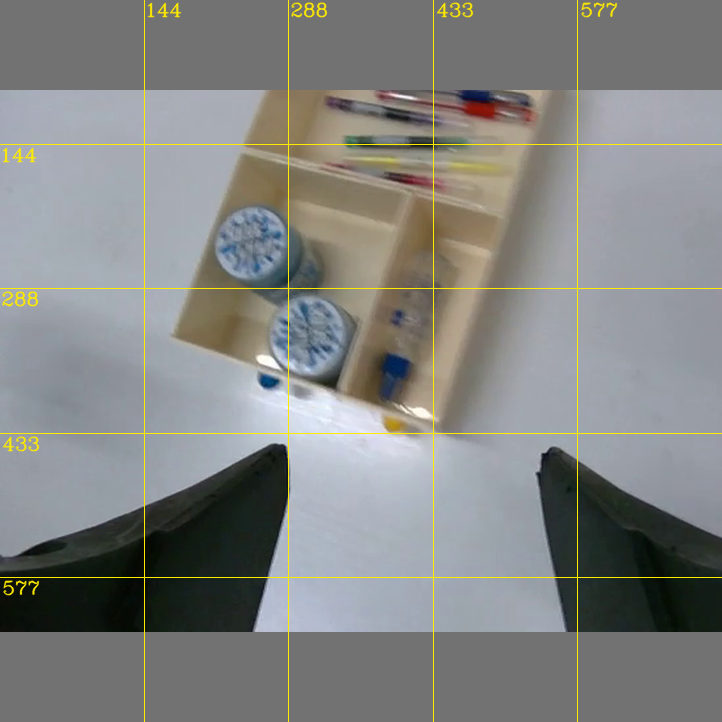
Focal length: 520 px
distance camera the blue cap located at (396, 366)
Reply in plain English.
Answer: Its depth is about 42.4 centimetres.
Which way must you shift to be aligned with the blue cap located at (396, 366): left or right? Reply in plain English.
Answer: The answer is left.
